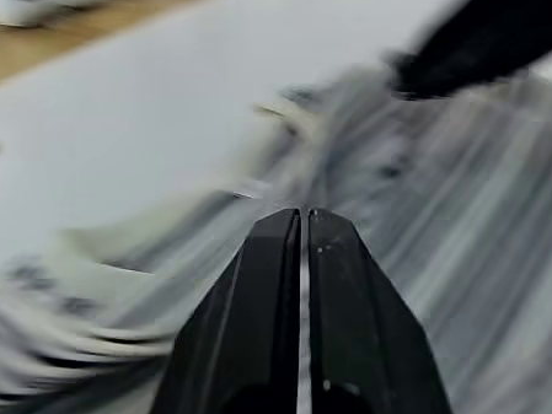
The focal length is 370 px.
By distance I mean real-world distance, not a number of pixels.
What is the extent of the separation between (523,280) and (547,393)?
0.042 meters

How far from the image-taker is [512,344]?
0.426 ft

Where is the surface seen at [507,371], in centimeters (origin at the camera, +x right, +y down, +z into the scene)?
(8.1, 5.8, 12.4)

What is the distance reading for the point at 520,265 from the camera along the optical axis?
14.4 centimetres

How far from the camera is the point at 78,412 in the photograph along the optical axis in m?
0.125

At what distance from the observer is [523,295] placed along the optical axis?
0.141 m

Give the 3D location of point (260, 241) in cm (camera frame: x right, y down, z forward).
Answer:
(-0.3, 0.7, 7.7)

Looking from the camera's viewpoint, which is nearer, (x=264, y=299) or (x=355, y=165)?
(x=264, y=299)

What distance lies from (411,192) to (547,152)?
0.261 feet

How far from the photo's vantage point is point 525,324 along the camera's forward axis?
13.3 cm

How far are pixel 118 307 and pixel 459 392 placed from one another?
12.4 centimetres

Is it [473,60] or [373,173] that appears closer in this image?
[473,60]

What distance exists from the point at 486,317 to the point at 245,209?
0.363 ft

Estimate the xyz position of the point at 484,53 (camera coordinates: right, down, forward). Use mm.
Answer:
(75, -55, 126)

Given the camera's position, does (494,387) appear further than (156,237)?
No

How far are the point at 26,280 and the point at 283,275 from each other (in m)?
0.137

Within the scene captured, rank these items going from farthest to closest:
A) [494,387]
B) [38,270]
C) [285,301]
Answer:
[38,270] > [494,387] > [285,301]

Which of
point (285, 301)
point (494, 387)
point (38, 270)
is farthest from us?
point (38, 270)

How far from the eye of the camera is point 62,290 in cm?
15.2

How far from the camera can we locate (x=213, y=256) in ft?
0.515

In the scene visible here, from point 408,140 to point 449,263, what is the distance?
8.3 centimetres

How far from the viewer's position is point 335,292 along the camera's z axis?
0.064 metres

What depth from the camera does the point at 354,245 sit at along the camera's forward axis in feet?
0.242
